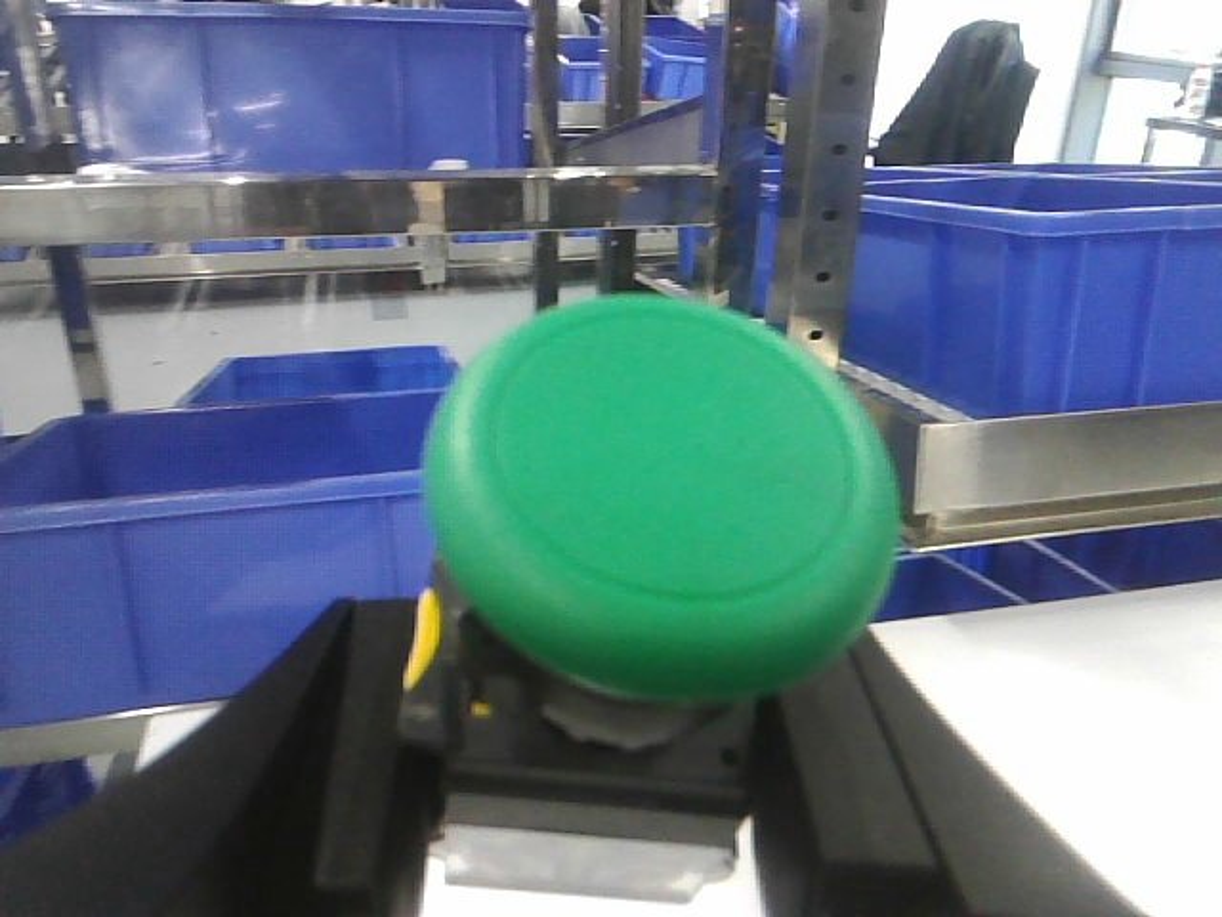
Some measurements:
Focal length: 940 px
(1) Please report the distance between the lens and the green button.
Solution: That's 7.6 cm.
(2) What does the green button measure across?
Solution: Maybe 4.0 cm.
